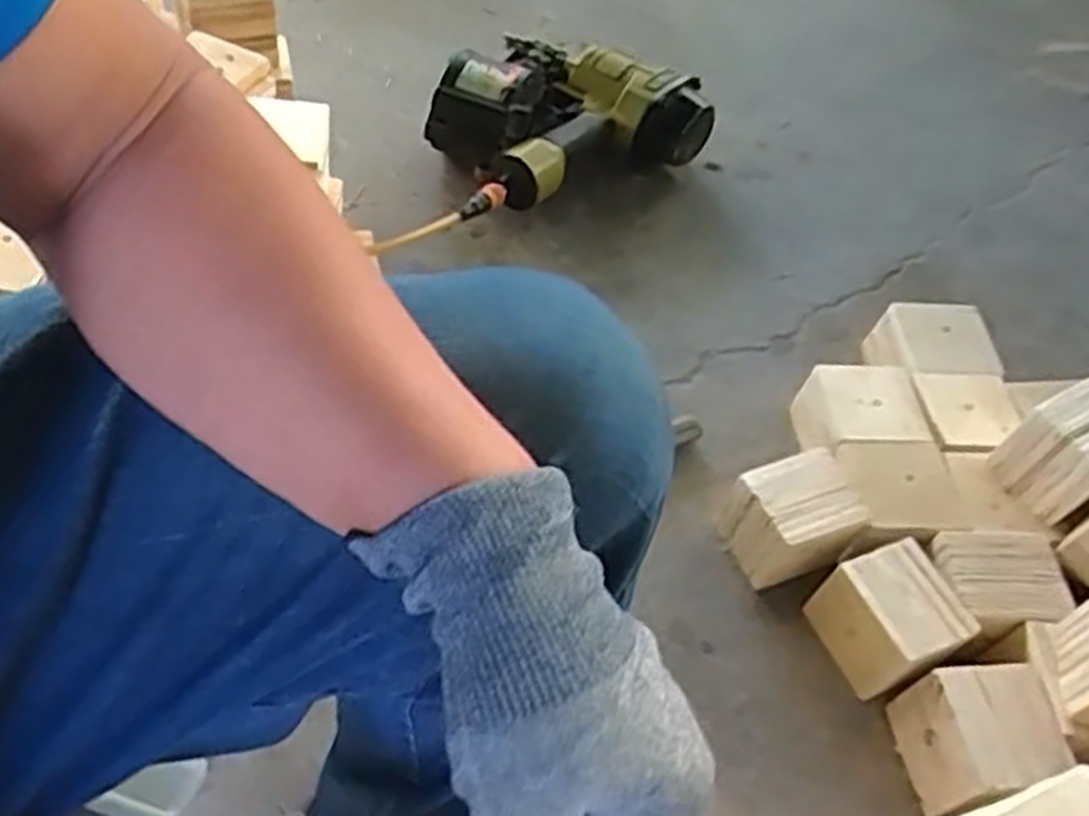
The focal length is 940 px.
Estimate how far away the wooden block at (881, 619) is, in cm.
80.1
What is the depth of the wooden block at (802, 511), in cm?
85.0
